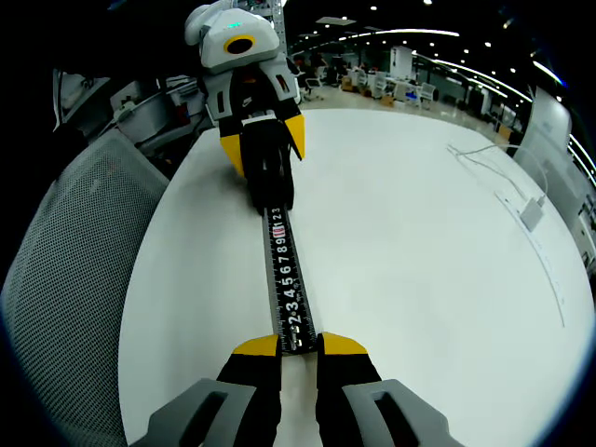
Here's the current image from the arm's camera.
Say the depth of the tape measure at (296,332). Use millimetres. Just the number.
114
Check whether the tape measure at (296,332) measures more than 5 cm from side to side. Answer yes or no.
No
